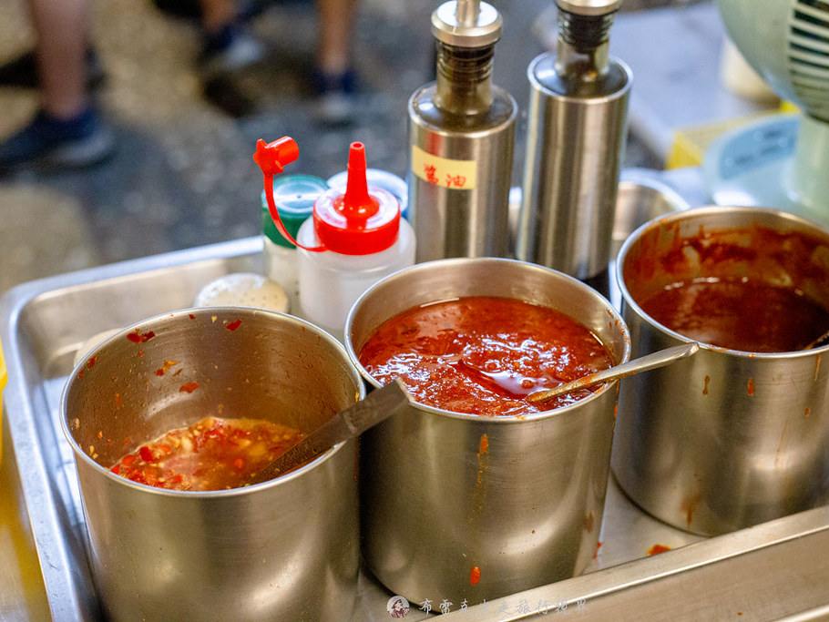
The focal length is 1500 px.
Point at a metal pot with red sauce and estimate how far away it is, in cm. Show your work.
Location: (484, 355)
Edges: (361, 351), (611, 357)
Size in the image = sqrt((611 - 361)^2 + (357 - 351)^2) = 250 px
Actual size ≈ 13.3 cm
Distance = focal length * actual size / size in the image = 1500 * 13.3 / 250 = 79.8 cm
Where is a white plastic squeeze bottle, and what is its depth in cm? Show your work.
Location: (350, 245)
Edges: (320, 325), (364, 148)
Size in the image = sqrt((364 - 320)^2 + (325 - 148)^2) = 182 px
Actual size ≈ 10.2 cm
Distance = focal length * actual size / size in the image = 1500 * 10.2 / 182 = 84.1 cm
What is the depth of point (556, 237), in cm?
93.4
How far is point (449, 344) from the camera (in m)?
0.81
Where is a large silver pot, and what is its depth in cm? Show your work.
Location: (485, 460)
Edges: (468, 603), (505, 261)
Size in the image = sqrt((505 - 468)^2 + (603 - 261)^2) = 344 px
Actual size ≈ 17.2 cm
Distance = focal length * actual size / size in the image = 1500 * 17.2 / 344 = 75.0 cm
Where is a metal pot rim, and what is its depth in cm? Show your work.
Location: (193, 493)
Edges: (59, 423), (363, 392)
Size in the image = sqrt((363 - 59)^2 + (423 - 392)^2) = 306 px
Actual size ≈ 13.9 cm
Distance = focal length * actual size / size in the image = 1500 * 13.9 / 306 = 68.1 cm
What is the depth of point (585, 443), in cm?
73.8
